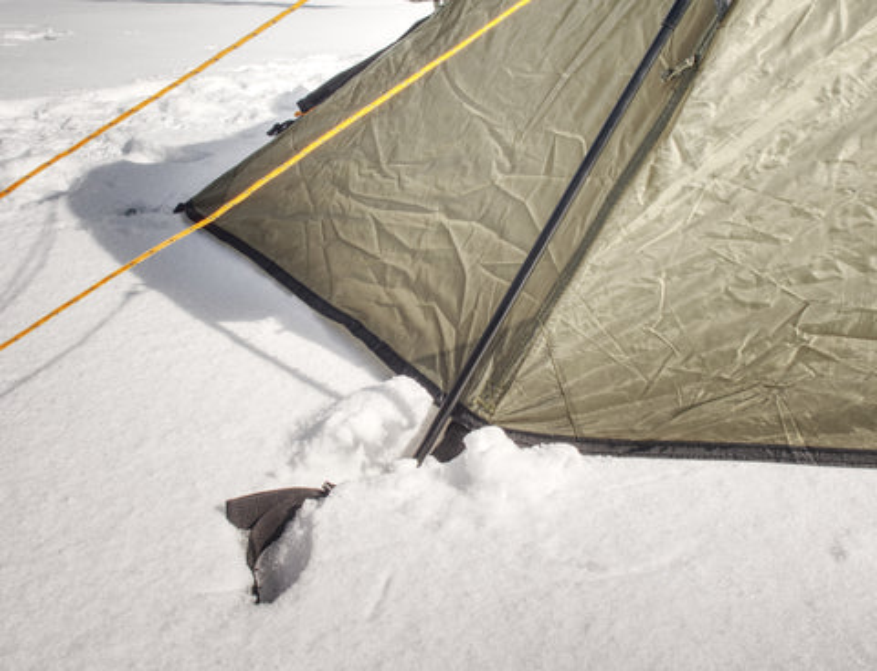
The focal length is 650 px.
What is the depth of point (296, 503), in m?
0.83
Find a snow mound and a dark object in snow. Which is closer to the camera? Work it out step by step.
Snow mound: at (360, 432), depth ≈ 92.2 cm
Dark object in snow: at (267, 516), depth ≈ 81.3 cm
Compare the depths: 81.3 < 92.2
Answer: dark object in snow
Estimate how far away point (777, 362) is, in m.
0.88
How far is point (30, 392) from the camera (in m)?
1.03
